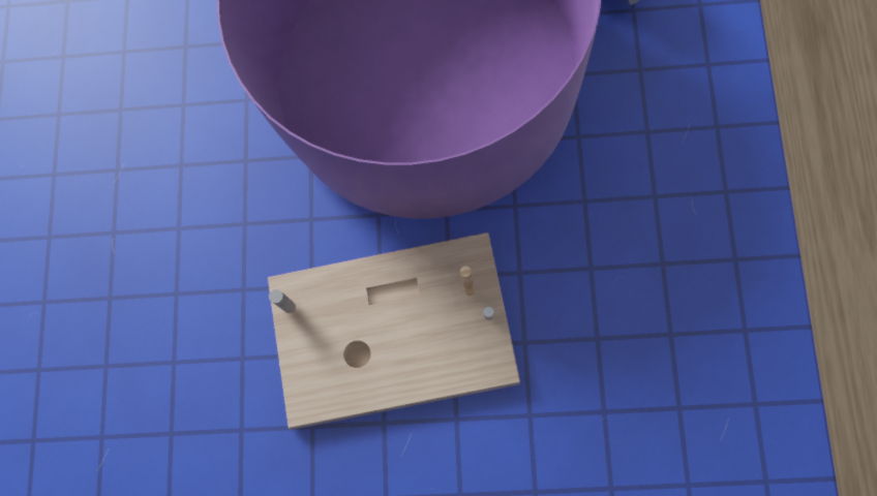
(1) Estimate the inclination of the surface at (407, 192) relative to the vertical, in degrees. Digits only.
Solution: 3
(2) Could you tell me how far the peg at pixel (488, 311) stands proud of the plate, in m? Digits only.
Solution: 0.01
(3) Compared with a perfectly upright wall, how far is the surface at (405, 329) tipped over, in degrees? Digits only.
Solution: 90
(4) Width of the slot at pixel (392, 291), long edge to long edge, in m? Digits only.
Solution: 0.01
